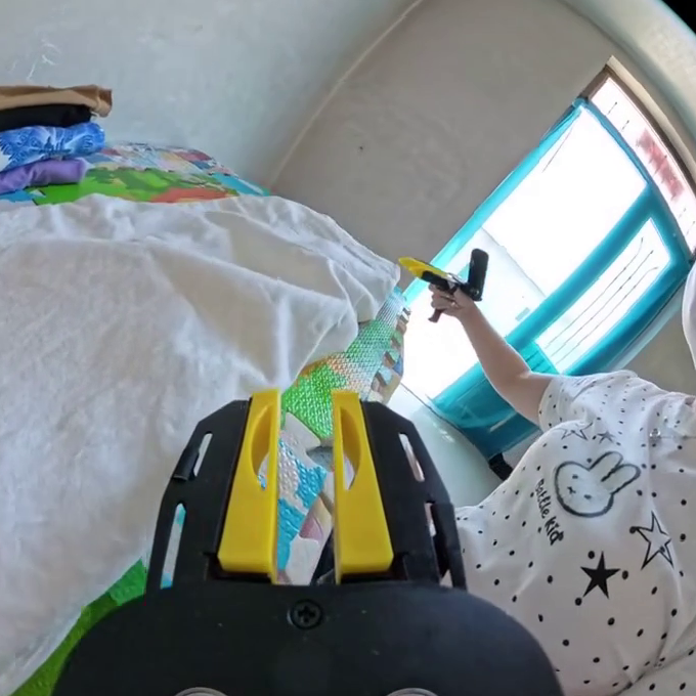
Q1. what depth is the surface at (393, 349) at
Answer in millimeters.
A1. 783 mm

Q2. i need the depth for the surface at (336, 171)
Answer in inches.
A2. 91.6 in

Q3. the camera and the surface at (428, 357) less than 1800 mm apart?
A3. no

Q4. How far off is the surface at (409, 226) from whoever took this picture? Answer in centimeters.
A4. 234.5 cm

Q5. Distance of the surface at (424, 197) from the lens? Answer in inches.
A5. 87.4 in

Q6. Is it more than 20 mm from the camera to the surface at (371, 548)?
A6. yes

